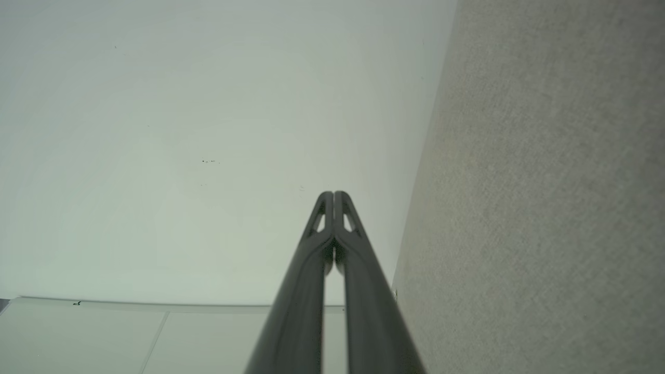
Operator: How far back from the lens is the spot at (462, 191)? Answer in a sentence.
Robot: I'd estimate 25.0 centimetres.
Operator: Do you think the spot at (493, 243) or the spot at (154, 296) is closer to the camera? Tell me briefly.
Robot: The spot at (493, 243).
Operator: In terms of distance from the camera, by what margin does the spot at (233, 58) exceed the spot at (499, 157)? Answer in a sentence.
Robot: The spot at (233, 58) is 31.1 centimetres farther back.
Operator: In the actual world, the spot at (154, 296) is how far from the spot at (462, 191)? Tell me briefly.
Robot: About 99.1 centimetres, straight-line.
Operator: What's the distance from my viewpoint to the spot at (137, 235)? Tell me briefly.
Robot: Depth: 70.7 centimetres.
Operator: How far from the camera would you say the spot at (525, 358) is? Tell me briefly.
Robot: Roughly 16.7 centimetres.
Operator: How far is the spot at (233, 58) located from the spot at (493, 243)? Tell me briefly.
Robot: Roughly 53.8 centimetres.
